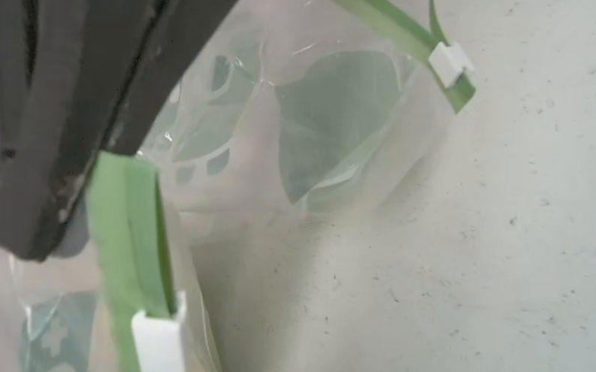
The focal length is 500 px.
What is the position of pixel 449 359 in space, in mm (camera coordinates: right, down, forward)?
(61, 69, 249)

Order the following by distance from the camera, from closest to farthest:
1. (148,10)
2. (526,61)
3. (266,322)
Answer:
(148,10) → (526,61) → (266,322)

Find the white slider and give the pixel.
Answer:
(157, 344)

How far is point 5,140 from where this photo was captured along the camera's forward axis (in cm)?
6.7

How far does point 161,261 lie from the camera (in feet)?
0.244

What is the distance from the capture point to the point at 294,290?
0.293 m

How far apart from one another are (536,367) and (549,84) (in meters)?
0.115

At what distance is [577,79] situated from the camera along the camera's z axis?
0.254 m

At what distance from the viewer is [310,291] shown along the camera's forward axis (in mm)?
289

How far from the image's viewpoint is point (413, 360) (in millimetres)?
255

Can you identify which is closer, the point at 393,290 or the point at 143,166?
the point at 143,166

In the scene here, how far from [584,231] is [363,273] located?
93mm

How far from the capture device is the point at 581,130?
24.7 cm

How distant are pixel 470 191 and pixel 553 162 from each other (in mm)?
35

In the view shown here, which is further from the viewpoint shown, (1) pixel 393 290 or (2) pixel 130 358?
(1) pixel 393 290

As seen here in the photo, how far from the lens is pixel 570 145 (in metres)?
0.248

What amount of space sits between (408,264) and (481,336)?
0.041 metres

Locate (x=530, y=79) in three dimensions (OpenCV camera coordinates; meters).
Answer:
(0.104, -0.049, 0.263)
